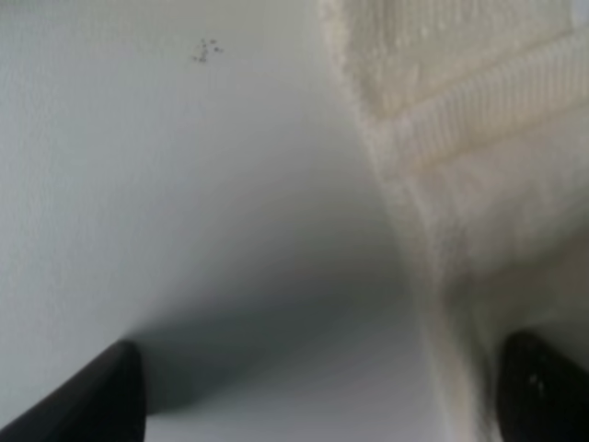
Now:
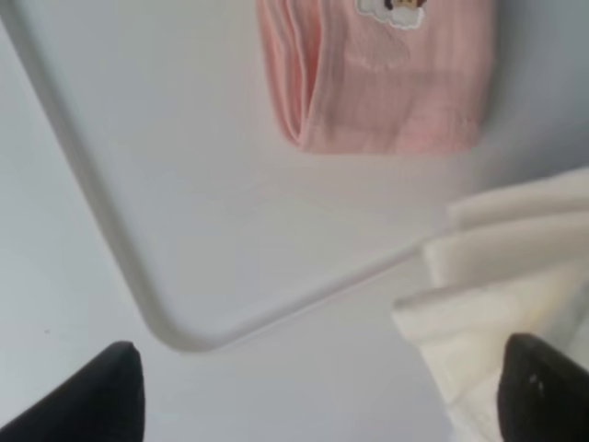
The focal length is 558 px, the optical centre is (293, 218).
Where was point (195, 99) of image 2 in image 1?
out of view
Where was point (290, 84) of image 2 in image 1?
out of view
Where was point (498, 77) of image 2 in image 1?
out of view
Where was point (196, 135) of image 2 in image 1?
out of view
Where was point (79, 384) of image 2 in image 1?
on the gripper
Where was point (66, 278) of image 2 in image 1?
out of view
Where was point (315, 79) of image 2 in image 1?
out of view
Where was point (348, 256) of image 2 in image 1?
out of view
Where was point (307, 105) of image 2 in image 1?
out of view
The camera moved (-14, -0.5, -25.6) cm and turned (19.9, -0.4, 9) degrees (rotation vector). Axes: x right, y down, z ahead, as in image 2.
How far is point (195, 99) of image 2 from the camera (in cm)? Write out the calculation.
Same point in image 1: out of view, so can't triangulate
Estimated depth ≈ 33.9 cm
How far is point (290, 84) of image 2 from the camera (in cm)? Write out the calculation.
Same point in image 1: out of view, so can't triangulate
Estimated depth ≈ 29.2 cm
